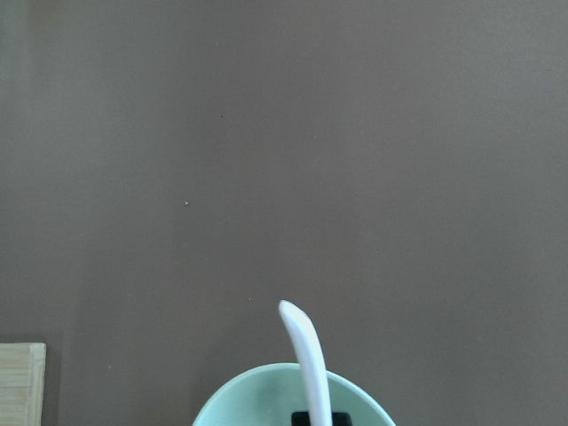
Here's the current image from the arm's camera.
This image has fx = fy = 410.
Depth reading at point column 234, row 98? No need to be exact. Use a full sentence.
The range from the camera to point column 234, row 98 is 34 cm.

Which is nearer in depth, point column 280, row 392 or point column 58, row 382? Use a full sentence.
From the camera's viewpoint, the closer of point column 280, row 392 and point column 58, row 382 is point column 280, row 392.

Please tell me the depth of point column 146, row 331 as seen from the camera. No need to be exact. Use a full sentence.
Measured from the camera, point column 146, row 331 is 32 cm away.

What is the depth value of point column 129, row 164? No need to be exact. Use a full sentence.
The estimated depth of point column 129, row 164 from the camera is 36 cm.

what's the real distance point column 58, row 24 to point column 146, row 331
No need to be exact. Use a full sentence.
Between point column 58, row 24 and point column 146, row 331, the distance is 34 cm.

How far into the scene is point column 58, row 24, counting from the camera? No need to be exact. Use a full sentence.
Judging by eye, point column 58, row 24 is 43 cm from the camera.

Distance of point column 154, row 338 from the lens? No need to be exact. Use a full sentence.
The camera sees point column 154, row 338 at a depth of 32 cm.

how far is point column 234, row 98 from point column 280, row 392 in real life
No need to be exact. Use a full sentence.
Point column 234, row 98 lies at a distance from point column 280, row 392 of about 23 cm.

